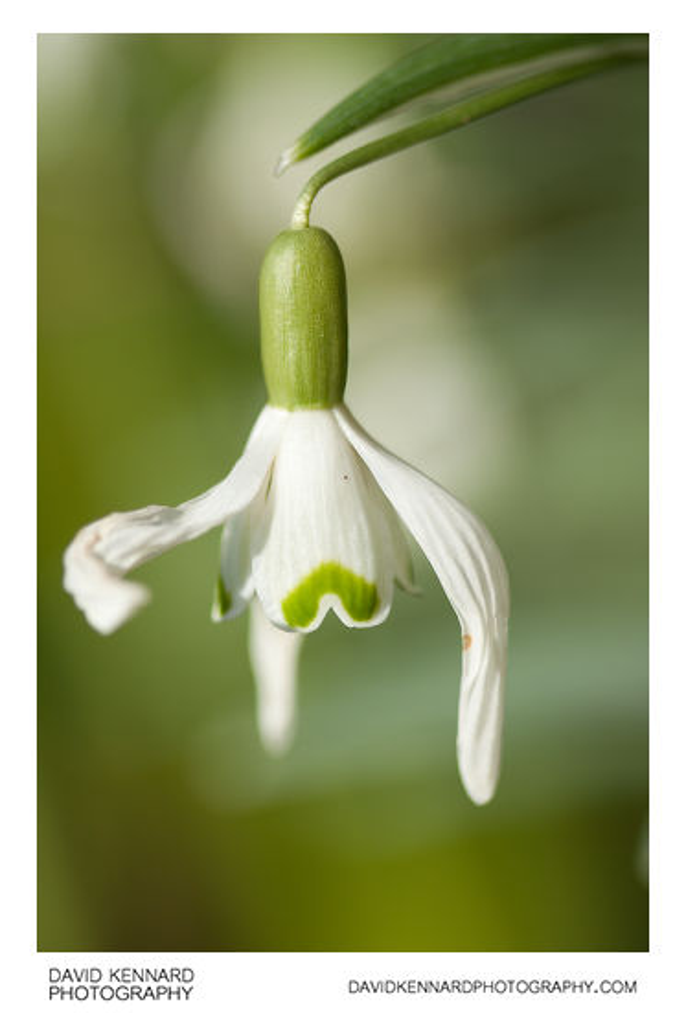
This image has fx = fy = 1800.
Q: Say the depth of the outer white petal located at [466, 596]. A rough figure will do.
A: Depth: 9 centimetres.
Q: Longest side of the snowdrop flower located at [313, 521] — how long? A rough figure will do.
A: Somewhere around 3 centimetres.
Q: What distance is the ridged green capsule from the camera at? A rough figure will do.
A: 9 centimetres.
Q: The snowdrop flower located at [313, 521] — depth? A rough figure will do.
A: Its depth is about 9 centimetres.
